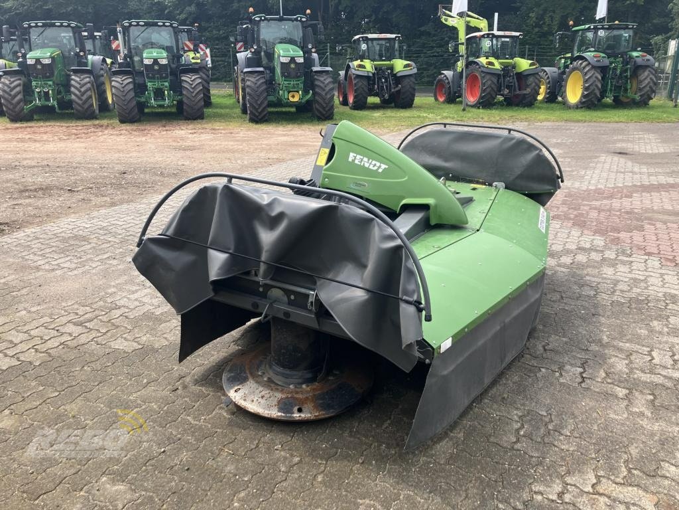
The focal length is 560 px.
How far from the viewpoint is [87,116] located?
1580cm

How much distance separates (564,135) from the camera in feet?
46.1

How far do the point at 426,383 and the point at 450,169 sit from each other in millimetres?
2920

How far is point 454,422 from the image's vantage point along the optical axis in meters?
2.95

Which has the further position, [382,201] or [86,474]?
[382,201]

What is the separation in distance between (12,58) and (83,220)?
1582cm

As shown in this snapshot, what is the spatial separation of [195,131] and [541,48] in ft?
77.5

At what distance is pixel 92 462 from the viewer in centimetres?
265

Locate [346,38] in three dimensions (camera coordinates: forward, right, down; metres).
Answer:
(35.50, 0.44, -13.59)

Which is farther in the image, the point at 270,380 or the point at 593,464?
the point at 270,380

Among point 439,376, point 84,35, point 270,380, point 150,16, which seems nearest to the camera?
point 439,376

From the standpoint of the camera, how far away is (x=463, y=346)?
8.89 feet

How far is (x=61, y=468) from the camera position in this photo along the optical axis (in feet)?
8.57

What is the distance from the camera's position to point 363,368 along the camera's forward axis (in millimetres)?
3291

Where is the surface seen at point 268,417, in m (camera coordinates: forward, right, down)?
(2.88, -0.36, 0.83)

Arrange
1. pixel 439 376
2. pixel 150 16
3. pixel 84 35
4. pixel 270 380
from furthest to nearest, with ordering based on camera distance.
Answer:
pixel 150 16
pixel 84 35
pixel 270 380
pixel 439 376

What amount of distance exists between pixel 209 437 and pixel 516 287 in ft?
6.05

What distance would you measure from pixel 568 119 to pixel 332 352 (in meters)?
15.4

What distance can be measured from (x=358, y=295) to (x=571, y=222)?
525 cm

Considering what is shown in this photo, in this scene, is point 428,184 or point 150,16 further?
point 150,16

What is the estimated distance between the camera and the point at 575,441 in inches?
111

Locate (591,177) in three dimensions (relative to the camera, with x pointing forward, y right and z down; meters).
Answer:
(9.43, 4.22, -1.29)

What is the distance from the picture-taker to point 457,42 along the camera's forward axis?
790 inches
